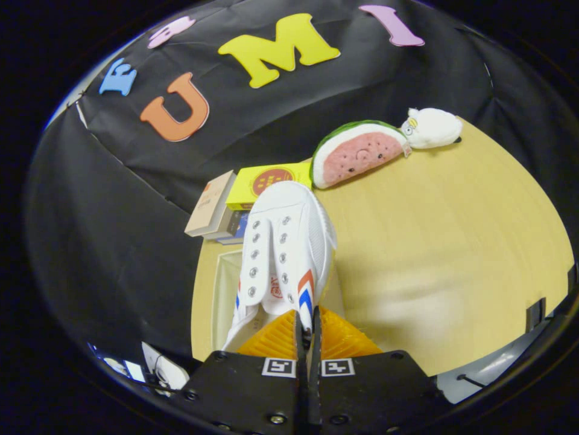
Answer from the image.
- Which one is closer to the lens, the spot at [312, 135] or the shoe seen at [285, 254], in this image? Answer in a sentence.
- Between the spot at [312, 135] and the shoe seen at [285, 254], the lens is nearest to the shoe seen at [285, 254].
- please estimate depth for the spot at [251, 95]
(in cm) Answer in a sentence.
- The distance from the camera to the spot at [251, 95] is 58.6 cm.
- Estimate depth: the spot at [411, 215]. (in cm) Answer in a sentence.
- The spot at [411, 215] has a depth from the camera of 37.2 cm.
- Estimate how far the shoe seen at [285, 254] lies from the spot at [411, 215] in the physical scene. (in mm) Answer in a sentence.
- Going straight from the spot at [411, 215] to the shoe seen at [285, 254] covers 353 mm.
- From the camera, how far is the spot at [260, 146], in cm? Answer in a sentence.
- From the viewpoint of this photo, the spot at [260, 146] is 75.8 cm away.
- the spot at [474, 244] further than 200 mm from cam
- yes
